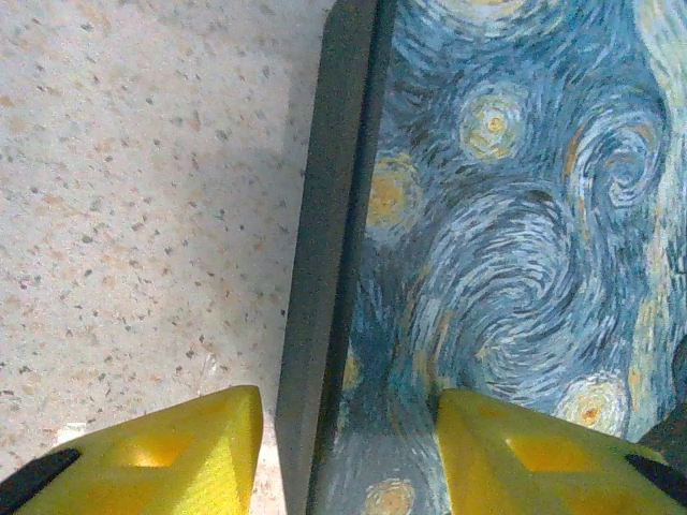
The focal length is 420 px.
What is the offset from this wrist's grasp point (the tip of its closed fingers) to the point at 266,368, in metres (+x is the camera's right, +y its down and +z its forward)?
(-0.031, 0.009, 0.067)

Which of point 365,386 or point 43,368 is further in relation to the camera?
point 43,368

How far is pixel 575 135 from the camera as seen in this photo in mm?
88

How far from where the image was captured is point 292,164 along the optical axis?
0.148m

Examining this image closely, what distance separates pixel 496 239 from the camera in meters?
0.088

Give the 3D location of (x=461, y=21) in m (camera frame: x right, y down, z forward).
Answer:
(0.022, -0.044, 0.078)

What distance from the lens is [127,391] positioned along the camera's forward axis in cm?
14.9

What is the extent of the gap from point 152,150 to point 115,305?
2.14 inches

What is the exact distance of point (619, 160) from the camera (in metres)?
0.091

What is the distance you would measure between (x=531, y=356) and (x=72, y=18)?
0.160 metres

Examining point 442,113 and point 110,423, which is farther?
point 110,423

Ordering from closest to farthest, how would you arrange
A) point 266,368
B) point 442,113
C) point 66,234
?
point 442,113
point 66,234
point 266,368

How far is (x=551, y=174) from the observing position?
0.290 feet

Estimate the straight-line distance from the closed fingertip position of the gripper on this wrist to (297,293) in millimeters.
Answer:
56

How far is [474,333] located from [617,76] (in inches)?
2.44

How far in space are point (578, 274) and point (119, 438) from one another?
0.097 m

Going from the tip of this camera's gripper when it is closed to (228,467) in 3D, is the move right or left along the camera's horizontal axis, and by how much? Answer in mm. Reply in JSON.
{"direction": "left", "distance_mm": 21}

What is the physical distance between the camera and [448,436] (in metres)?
0.086

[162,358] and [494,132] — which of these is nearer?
[494,132]

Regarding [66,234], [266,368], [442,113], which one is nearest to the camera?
[442,113]

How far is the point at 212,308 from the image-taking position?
0.151 meters

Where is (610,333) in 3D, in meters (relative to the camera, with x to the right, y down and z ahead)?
(0.064, 0.018, 0.100)

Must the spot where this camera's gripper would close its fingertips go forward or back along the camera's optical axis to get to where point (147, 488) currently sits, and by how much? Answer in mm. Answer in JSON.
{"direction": "back", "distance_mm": 37}

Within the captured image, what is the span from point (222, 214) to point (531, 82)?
103 millimetres

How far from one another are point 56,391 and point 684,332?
19.2 cm

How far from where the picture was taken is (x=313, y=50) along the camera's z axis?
14.3cm

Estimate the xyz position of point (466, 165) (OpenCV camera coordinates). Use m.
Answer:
(0.025, -0.018, 0.083)
